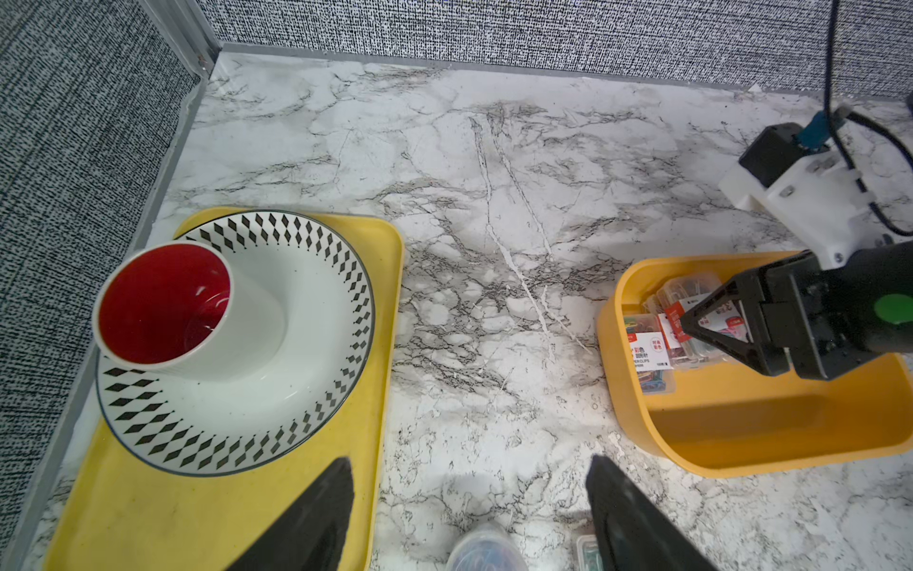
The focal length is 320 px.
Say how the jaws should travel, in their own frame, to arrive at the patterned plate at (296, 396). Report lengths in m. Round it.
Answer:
left by 0.14 metres; down by 0.10 metres; forward by 0.14 metres
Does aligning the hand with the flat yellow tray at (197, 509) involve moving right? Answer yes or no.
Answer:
no
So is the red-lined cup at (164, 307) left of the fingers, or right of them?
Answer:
left
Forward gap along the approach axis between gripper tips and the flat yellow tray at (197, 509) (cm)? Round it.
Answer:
about 8 centimetres
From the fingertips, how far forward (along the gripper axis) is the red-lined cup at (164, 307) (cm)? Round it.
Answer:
about 14 centimetres
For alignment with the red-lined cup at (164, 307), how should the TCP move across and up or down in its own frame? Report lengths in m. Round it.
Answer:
left by 0.22 metres; down by 0.03 metres
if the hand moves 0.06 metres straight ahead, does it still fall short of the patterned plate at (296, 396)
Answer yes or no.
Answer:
yes
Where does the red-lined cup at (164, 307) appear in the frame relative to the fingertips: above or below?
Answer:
above
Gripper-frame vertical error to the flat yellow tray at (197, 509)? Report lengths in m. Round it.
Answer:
down by 0.16 metres
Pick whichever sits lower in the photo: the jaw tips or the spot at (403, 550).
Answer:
the spot at (403, 550)
